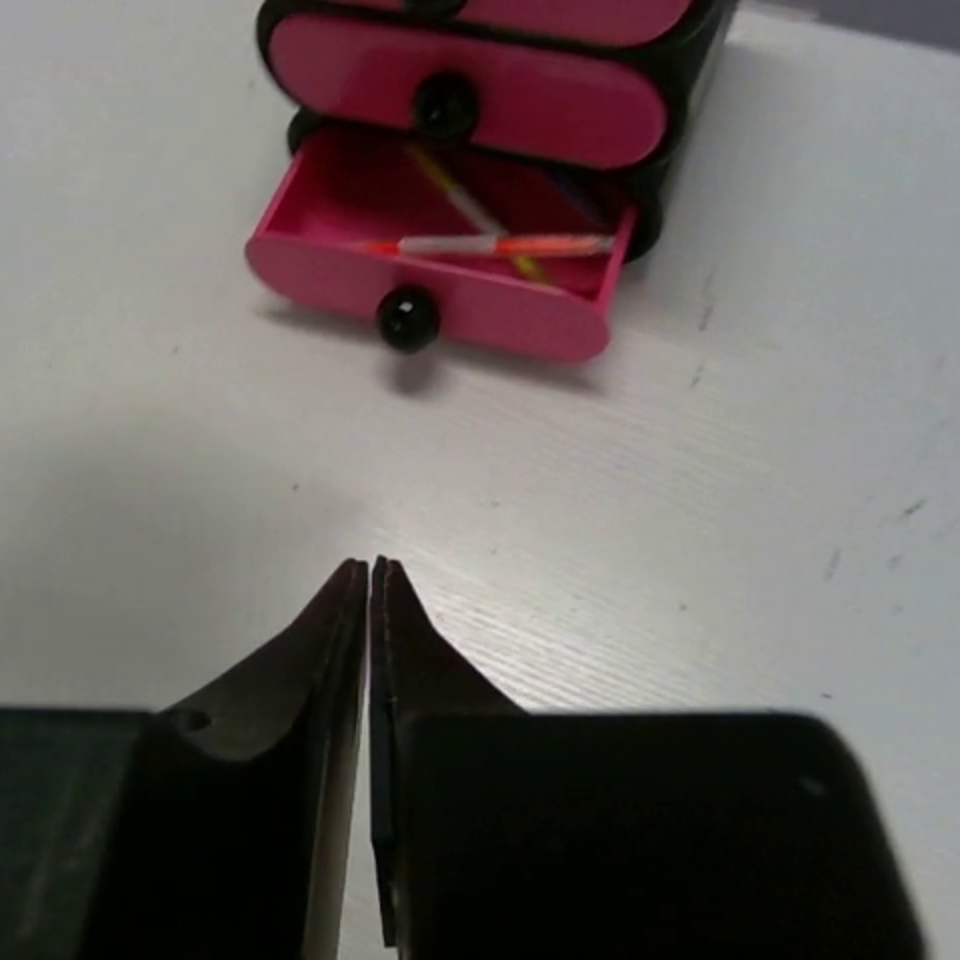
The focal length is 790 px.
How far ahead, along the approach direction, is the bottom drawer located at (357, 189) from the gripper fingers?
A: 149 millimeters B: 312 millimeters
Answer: B: 312 millimeters
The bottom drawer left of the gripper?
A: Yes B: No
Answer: A: Yes
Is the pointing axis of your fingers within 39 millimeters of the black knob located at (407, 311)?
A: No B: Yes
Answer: A: No
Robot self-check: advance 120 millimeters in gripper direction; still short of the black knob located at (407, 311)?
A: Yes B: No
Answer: A: Yes
